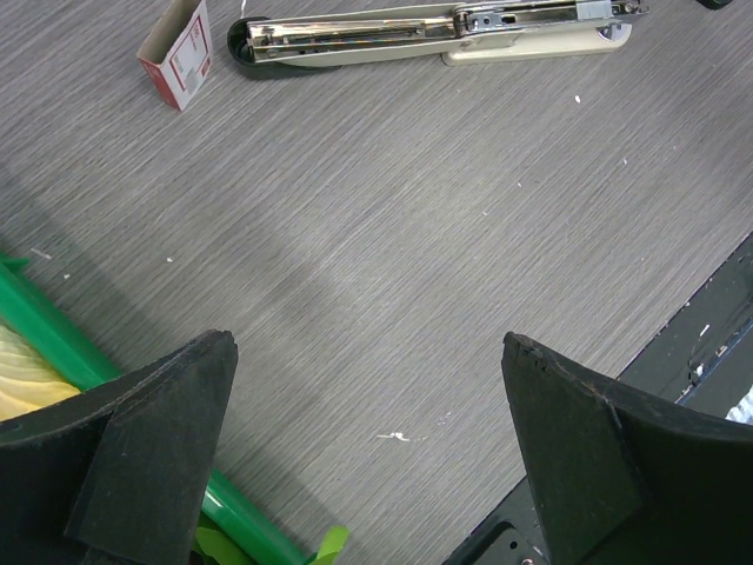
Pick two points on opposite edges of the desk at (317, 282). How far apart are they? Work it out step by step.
True size ≈ 48.3 cm
Edges: (34, 282), (704, 282)
Size in the image = 704 - 34 = 670 px
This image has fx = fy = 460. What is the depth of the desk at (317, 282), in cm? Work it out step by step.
Distance from the camera = focal length · true size / size in the image = 460 · 48.3 / 670 = 33.2 cm
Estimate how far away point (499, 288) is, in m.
0.334
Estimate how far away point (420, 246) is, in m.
0.316
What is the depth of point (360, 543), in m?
0.320
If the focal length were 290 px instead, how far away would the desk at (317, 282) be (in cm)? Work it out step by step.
Distance from the camera = focal length · true size / size in the image = 290 · 48.3 / 670 = 20.9 cm
